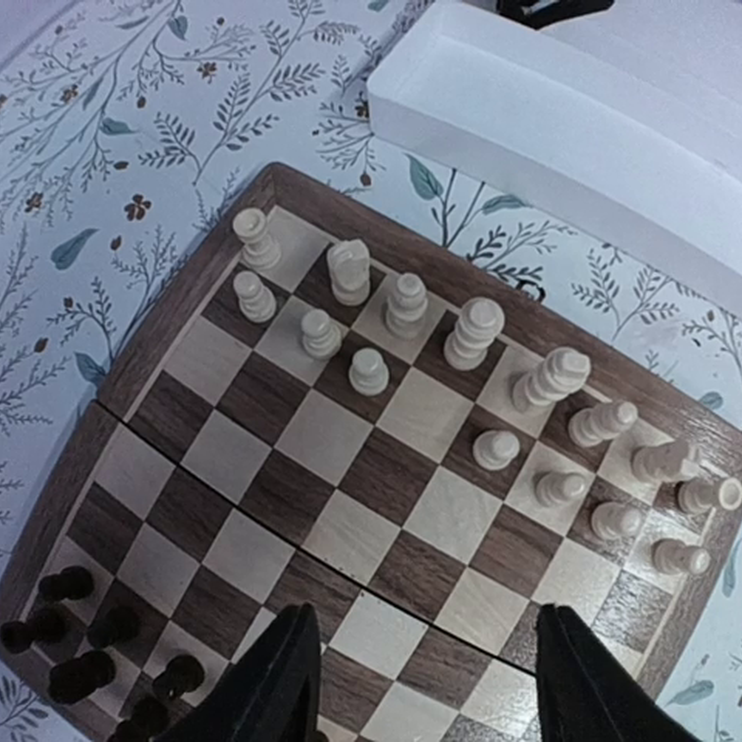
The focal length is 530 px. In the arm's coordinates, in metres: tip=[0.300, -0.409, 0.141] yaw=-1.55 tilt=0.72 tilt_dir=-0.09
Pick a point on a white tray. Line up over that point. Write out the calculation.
White tray: pixel (580, 132)
Spot straight below the gripper: (403, 566)
Offset right in the picture ≈ 0.104 m
Offset up in the picture ≈ 0.235 m
Picture right, in the arm's axes = (cos(yaw), sin(yaw)) = (cos(-1.55), sin(-1.55)) = (0.021, -1.000)
Picture up, in the arm's axes = (-sin(yaw), cos(yaw)) = (1.000, 0.021)
Move = offset right × picture right + offset up × picture up = 0.104 × (0.021, -1.000) + 0.235 × (1.000, 0.021) = (0.237, -0.099) m
New position = tip + move = (0.300, -0.409) + (0.237, -0.099) = (0.537, -0.508) m
Length of the move = √(0.237² + (-0.099)²) = 0.257 m
Lined up to begin with (within 0.02 m)? 0.257 ≥ 0.02, so no
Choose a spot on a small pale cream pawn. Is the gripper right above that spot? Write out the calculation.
Small pale cream pawn: pixel (673, 557)
Spot straight below the gripper: (403, 566)
Offset right in the picture ≈ 0.112 m
Offset up in the picture ≈ -0.001 m
Picture right, in the arm's axes = (cos(yaw), sin(yaw)) = (cos(-1.55), sin(-1.55)) = (0.021, -1.000)
Picture up, in the arm's axes = (-sin(yaw), cos(yaw)) = (1.000, 0.021)
Move = offset right × picture right + offset up × picture up = 0.112 × (0.021, -1.000) + (-0.001) × (1.000, 0.021) = (0.001, -0.112) m
New position = tip + move = (0.300, -0.409) + (0.001, -0.112) = (0.301, -0.521) m
Length of the move = √(0.001² + (-0.112)²) = 0.112 m
Lined up (within 0.02 m)? 0.112 ≥ 0.02, so no
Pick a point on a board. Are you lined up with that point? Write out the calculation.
Board: pixel (231, 486)
Spot straight below the gripper: (403, 566)
Offset right in the picture ≈ -0.070 m
Offset up in the picture ≈ 0.030 m
Picture right, in the arm's axes = (cos(yaw), sin(yaw)) = (cos(-1.55), sin(-1.55)) = (0.021, -1.000)
Picture up, in the arm's axes = (-sin(yaw), cos(yaw)) = (1.000, 0.021)
Move = offset right × picture right + offset up × picture up = -0.070 × (0.021, -1.000) + 0.030 × (1.000, 0.021) = (0.029, 0.071) m
New position = tip + move = (0.300, -0.409) + (0.029, 0.071) = (0.329, -0.338) m
Length of the move = √(0.029² + 0.071²) = 0.077 m
Lined up (within 0.02 m)? 0.077 ≥ 0.02, so no
